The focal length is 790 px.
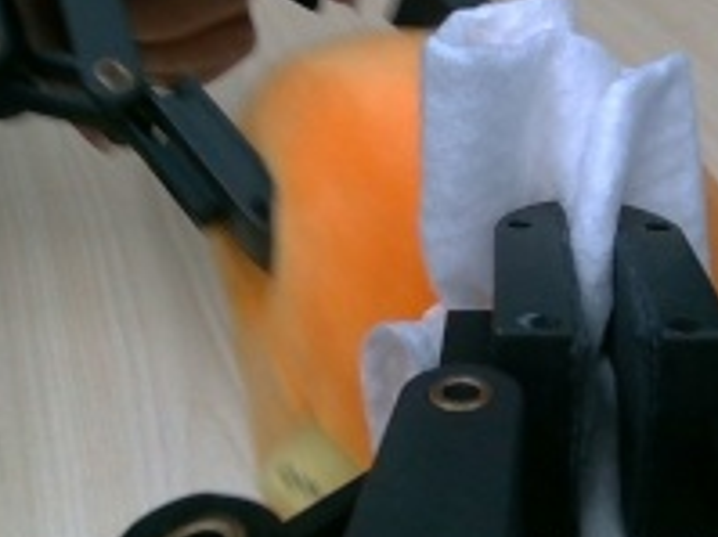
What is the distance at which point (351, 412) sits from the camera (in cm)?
10.9

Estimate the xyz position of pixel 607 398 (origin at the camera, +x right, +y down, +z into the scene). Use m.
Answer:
(0.029, 0.015, 0.088)

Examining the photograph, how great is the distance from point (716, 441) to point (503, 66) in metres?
0.053

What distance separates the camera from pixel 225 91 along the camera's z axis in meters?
0.364

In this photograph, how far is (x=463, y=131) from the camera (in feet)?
0.325

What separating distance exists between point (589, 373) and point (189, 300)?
21.4cm

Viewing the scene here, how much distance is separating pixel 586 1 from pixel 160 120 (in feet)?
0.963

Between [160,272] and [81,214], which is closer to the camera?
[160,272]

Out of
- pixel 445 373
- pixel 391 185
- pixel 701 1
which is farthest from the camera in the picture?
pixel 701 1

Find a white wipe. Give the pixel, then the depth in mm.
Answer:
(550, 131), 103 mm

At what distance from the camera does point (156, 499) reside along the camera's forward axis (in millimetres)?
238

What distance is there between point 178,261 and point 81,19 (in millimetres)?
156

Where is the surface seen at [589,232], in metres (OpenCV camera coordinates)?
(0.029, -0.004, 0.094)

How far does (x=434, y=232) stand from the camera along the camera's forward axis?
10.7 centimetres

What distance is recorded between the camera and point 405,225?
0.119 metres

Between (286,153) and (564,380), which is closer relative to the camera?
(564,380)

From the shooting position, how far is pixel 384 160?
12.5 cm

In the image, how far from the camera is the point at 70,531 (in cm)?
23.7
